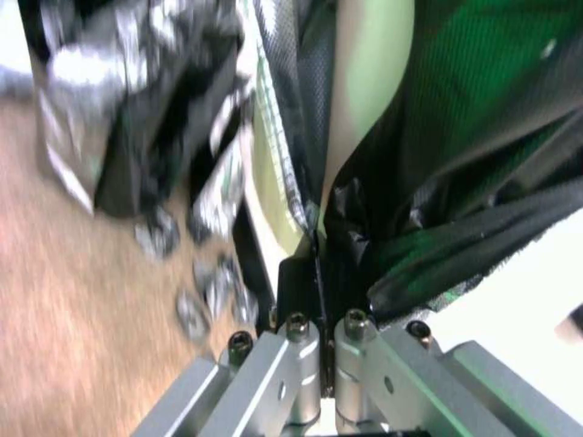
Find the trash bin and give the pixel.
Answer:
(364, 91)

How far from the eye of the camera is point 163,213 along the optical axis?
0.44 metres

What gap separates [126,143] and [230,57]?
0.21m

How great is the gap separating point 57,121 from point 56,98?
18mm

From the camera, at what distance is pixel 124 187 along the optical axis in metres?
0.35

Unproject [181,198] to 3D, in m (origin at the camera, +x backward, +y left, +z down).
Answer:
(-0.475, 0.178, -0.026)

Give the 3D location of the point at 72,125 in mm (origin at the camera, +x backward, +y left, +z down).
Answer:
(-312, 235, -75)

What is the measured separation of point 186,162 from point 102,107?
0.12 m

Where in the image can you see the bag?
[347, 212]

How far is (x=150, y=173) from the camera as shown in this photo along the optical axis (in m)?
0.37

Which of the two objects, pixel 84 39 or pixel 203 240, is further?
pixel 203 240

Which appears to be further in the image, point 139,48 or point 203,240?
point 203,240

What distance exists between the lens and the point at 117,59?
33.3cm

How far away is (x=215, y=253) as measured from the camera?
0.50m

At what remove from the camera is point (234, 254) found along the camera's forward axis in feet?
1.76

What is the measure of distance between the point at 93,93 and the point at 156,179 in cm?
9.9

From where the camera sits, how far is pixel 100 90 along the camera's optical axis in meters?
0.32

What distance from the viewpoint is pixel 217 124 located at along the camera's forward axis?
45.9 centimetres
